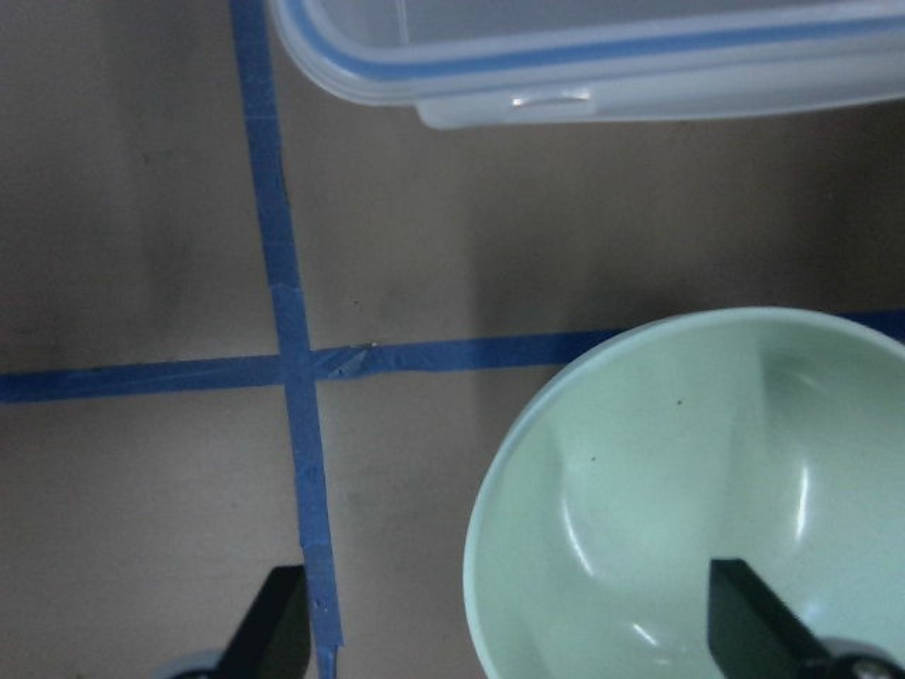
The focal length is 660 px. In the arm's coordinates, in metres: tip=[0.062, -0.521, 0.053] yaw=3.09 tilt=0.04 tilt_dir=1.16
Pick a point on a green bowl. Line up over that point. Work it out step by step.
Green bowl: pixel (733, 432)
Where the gripper would land: (501, 545)
Offset right in the picture ≈ 0.075 m
Offset up in the picture ≈ 0.022 m
Picture right, in the arm's axes = (cos(yaw), sin(yaw)) = (cos(3.09), sin(3.09)) = (-0.999, 0.052)
Picture up, in the arm's axes = (-sin(yaw), cos(yaw)) = (-0.052, -0.999)
Move = offset right · picture right + offset up · picture up = 0.075 · (-0.999, 0.052) + 0.022 · (-0.052, -0.999) = (-0.076, -0.018) m
New position = tip + move = (0.062, -0.521) + (-0.076, -0.018) = (-0.014, -0.539) m
Length of the move = √((-0.076)² + (-0.018)²) = 0.078 m
Lined up already (within 0.02 m)? 0.078 ≥ 0.02, so no
